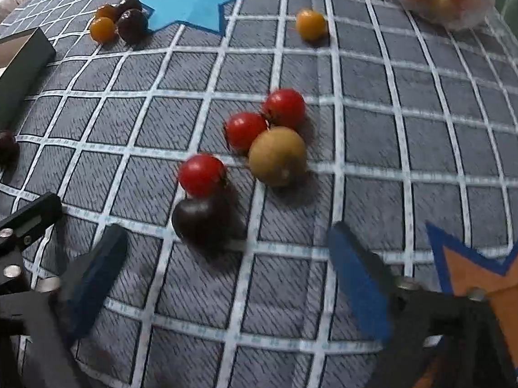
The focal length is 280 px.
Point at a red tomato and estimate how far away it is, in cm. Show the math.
Position in the image: (202, 174)
Edge pixels: (184, 189), (221, 161)
Size in the image = √((221 - 184)² + (189 - 161)²) = 46 px
True size ≈ 2.1 cm
Distance = focal length · true size / size in the image = 280 · 2.1 / 46 = 12.8 cm
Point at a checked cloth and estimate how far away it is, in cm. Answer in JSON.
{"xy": [392, 133], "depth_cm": 13.6}
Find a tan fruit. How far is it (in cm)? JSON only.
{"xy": [278, 155], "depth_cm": 11.7}
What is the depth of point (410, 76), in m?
0.154
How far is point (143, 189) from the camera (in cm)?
14.2
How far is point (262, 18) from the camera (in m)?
0.200
